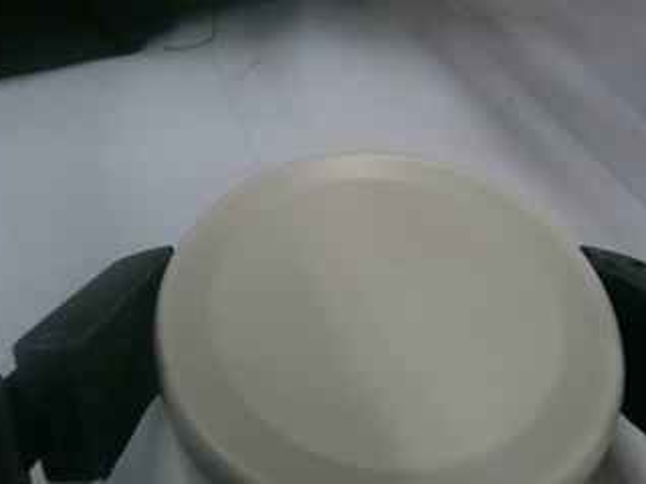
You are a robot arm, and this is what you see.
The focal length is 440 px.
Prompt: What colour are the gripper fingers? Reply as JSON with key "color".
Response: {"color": "black"}

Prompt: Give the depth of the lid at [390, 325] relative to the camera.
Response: 0.073 m

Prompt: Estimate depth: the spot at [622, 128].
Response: 0.130 m

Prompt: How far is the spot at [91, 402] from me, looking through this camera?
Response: 0.062 m

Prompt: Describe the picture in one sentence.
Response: A round, cream-coloured object with a small embossed mark sits between two dark gripper fingers above a whitish surface.

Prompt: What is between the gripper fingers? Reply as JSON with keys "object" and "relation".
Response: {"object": "round cream-coloured object", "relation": "between the gripper fingers"}

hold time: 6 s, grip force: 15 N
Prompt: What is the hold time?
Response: 6 seconds

